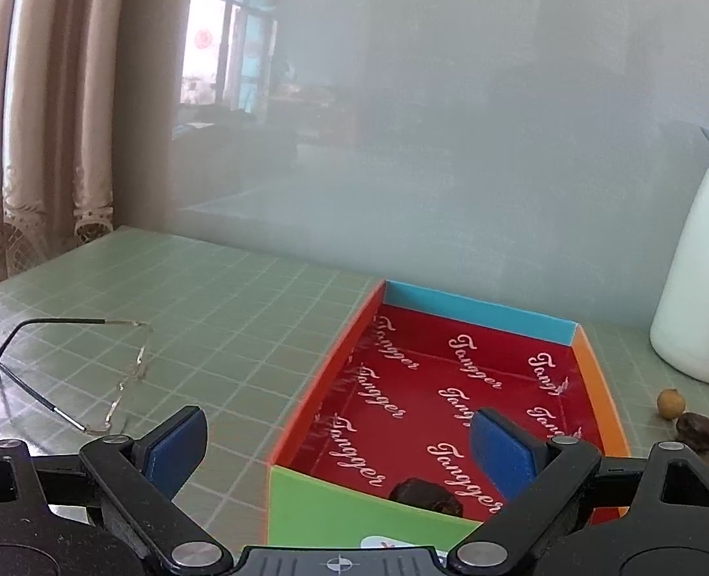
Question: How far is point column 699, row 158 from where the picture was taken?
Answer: Around 45.0 cm.

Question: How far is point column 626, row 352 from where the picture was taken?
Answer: Around 45.4 cm.

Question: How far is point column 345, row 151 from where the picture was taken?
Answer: Around 56.6 cm.

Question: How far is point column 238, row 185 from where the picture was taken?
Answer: Around 61.3 cm.

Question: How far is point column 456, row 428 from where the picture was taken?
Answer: Around 30.7 cm.

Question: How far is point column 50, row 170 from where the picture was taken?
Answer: Around 56.4 cm.

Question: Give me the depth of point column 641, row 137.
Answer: Roughly 46.6 cm from the viewpoint.

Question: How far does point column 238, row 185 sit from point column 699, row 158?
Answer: Estimated: 57.9 cm.

